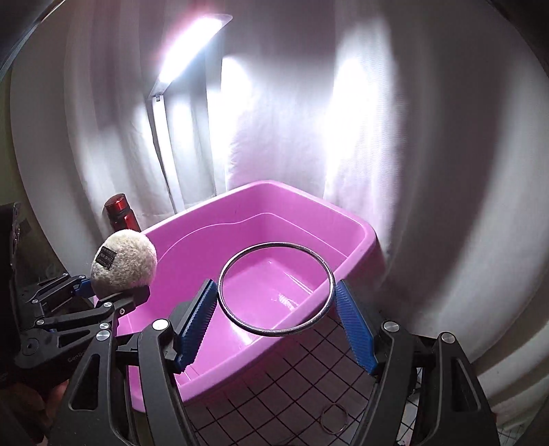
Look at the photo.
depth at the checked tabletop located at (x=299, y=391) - 25.9 centimeters
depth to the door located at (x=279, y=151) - no door visible
